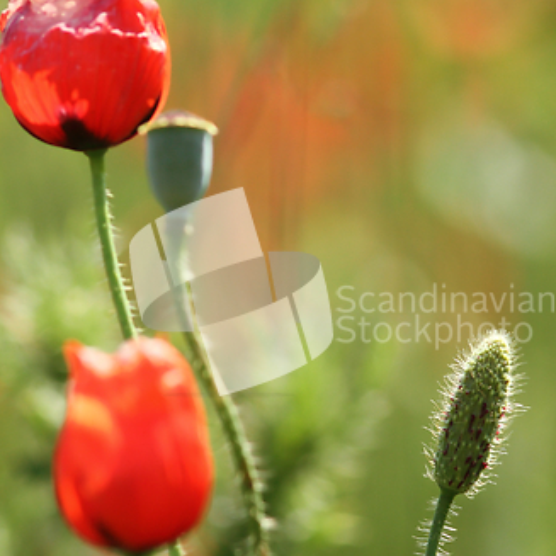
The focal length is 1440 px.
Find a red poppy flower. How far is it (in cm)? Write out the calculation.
Position in the image: (131, 446)
Edges: (130, 340), (135, 551)
Size in pixels = √((135 − 130)² + (551 − 340)²) = 211 px
Physical size ≈ 3.1 cm
Depth = focal length × physical size / size in pixels = 1440 × 3.1 / 211 = 21.2 cm
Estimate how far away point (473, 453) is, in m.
0.245
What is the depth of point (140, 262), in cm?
29.1
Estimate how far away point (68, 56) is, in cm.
25.4
